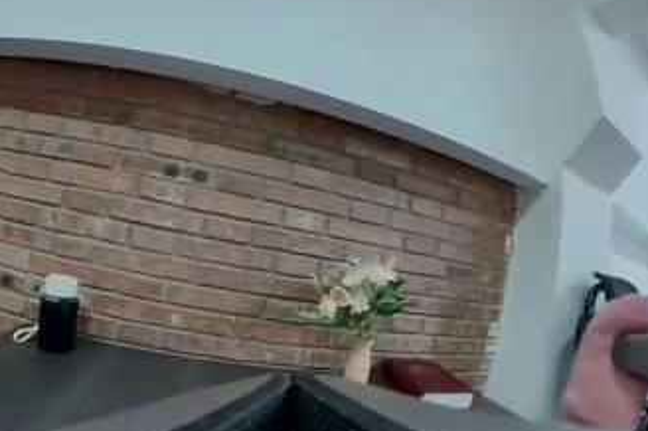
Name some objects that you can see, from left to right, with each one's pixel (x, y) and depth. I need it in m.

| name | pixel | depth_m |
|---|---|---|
| black jar with white lid | [60, 293] | 0.521 |
| pink vase | [358, 364] | 0.650 |
| white flower bouquet | [360, 299] | 0.596 |
| dark red book | [419, 378] | 0.660 |

